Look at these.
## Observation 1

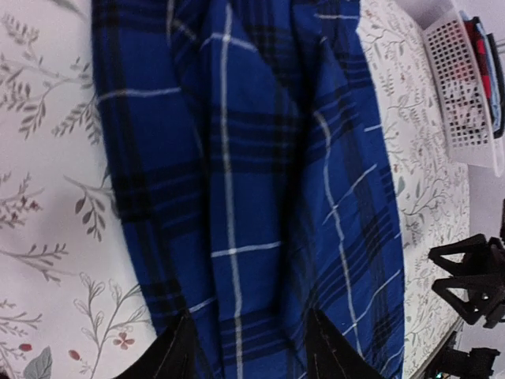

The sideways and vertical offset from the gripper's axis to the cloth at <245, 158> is 0.4 cm to the left and 3.5 cm up.
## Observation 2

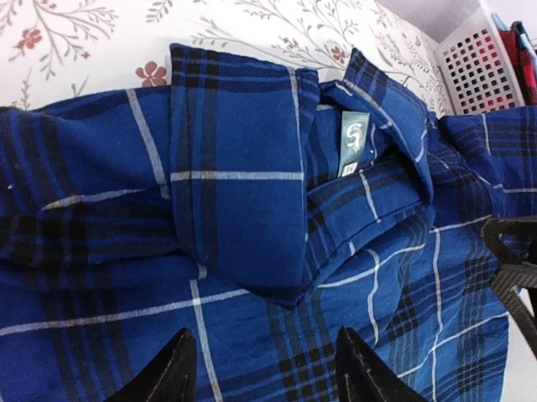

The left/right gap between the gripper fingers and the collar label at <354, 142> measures 4.8 cm to the right.
